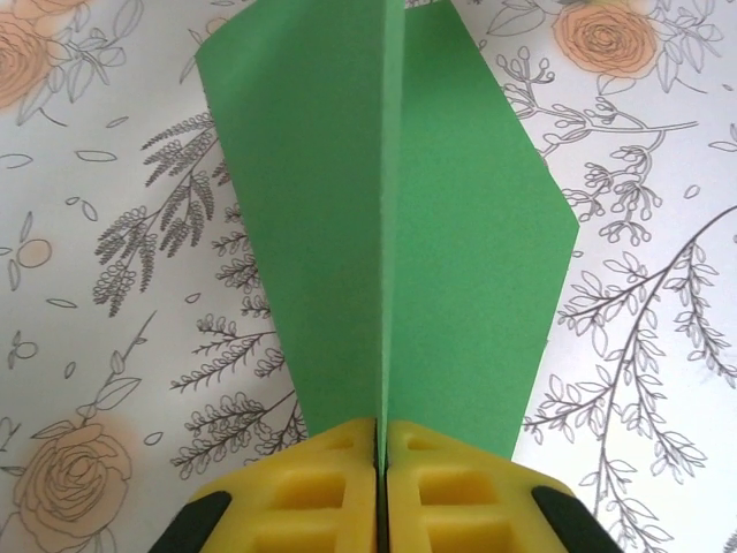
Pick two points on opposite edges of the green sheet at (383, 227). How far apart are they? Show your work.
Physical span ≈ 9.6 cm
Opposite edges: (259, 265), (549, 177)
Apparent span = √((549 − 259)² + (265 − 177)²) = 303 px
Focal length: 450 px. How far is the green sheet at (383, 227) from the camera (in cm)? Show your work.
Depth = focal length × physical span / apparent span = 450 × 9.6 / 303 = 14.3 cm
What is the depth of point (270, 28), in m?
0.16
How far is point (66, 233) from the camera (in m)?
0.13
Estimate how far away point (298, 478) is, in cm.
7.1
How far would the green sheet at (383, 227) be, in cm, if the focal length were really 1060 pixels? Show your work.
Depth = focal length × physical span / apparent span = 1060 × 9.6 / 303 = 33.6 cm
